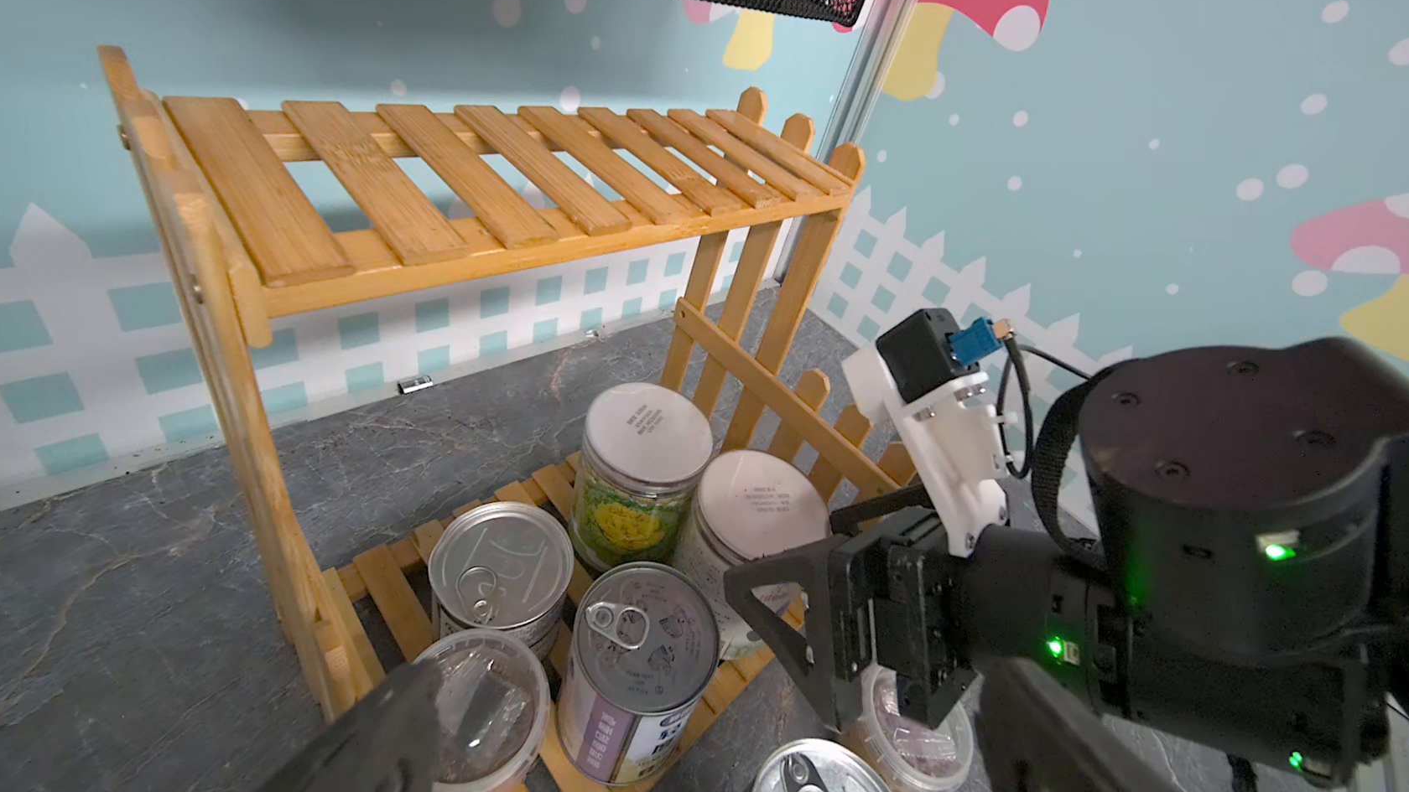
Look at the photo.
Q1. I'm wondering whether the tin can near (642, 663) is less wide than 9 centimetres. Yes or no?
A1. yes

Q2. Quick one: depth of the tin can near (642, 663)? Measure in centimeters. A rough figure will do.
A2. 27 centimetres

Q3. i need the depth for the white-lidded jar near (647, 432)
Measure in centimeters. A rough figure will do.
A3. 36 centimetres

